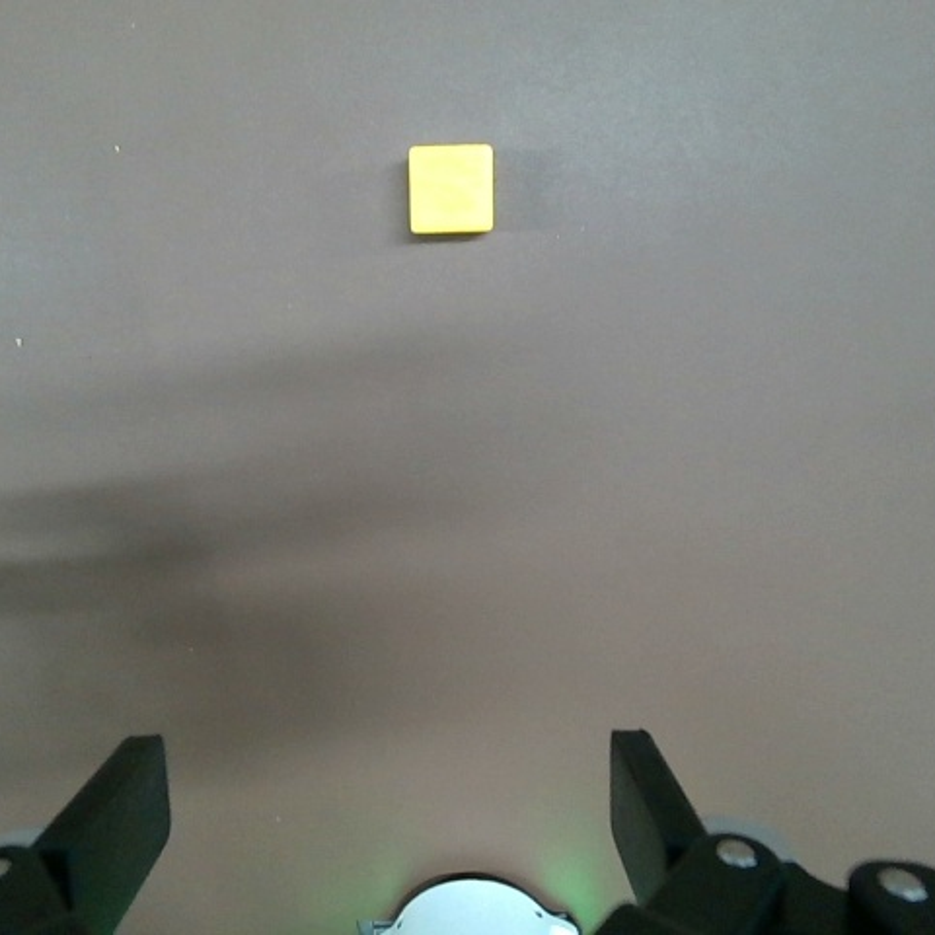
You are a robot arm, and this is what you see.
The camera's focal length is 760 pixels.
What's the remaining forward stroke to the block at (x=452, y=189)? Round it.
12 in.
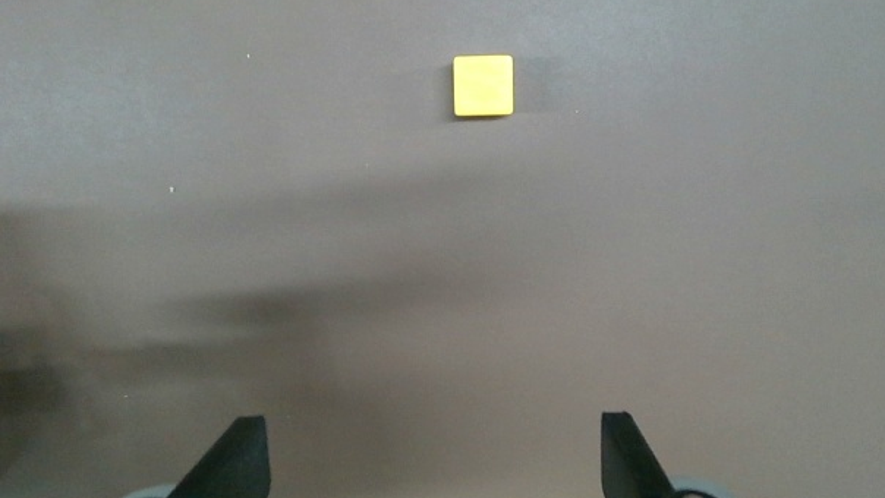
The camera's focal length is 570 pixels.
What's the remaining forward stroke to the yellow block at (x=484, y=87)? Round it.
13 in.
